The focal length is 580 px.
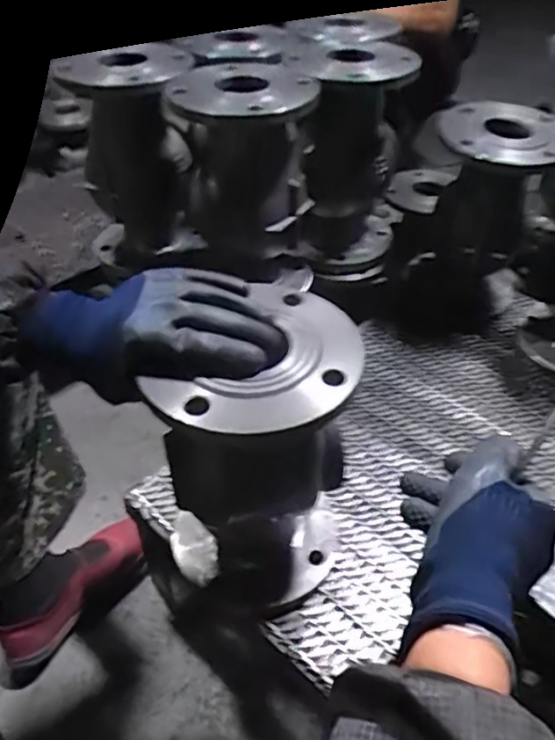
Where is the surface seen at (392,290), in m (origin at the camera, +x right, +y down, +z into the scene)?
(0.204, -0.140, 1.029)

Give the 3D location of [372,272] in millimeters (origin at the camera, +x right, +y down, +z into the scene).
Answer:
(139, -142, 853)

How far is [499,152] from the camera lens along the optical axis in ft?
2.384

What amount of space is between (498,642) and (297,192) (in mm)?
558

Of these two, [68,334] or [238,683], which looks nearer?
[68,334]

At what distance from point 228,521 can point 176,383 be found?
151 mm

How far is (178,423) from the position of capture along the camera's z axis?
40.1 cm

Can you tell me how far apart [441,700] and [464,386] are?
638 millimetres

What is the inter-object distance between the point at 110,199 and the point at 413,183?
1.751ft

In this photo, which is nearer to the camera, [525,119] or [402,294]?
[525,119]

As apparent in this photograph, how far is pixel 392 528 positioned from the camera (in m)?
0.649

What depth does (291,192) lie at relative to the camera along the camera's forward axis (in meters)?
0.696

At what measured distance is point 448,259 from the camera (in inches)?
35.33

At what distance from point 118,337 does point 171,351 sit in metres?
0.048

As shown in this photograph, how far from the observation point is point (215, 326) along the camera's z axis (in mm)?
428

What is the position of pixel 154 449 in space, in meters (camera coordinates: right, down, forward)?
(-0.208, 0.135, 0.990)

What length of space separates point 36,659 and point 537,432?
68.4 centimetres

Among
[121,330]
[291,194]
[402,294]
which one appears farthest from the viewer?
[402,294]

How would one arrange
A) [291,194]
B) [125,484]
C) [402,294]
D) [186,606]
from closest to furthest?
1. [291,194]
2. [186,606]
3. [125,484]
4. [402,294]

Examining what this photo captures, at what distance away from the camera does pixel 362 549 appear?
632mm

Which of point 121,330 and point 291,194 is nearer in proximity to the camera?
point 121,330

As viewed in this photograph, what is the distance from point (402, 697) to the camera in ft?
0.775

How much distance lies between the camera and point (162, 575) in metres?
0.789
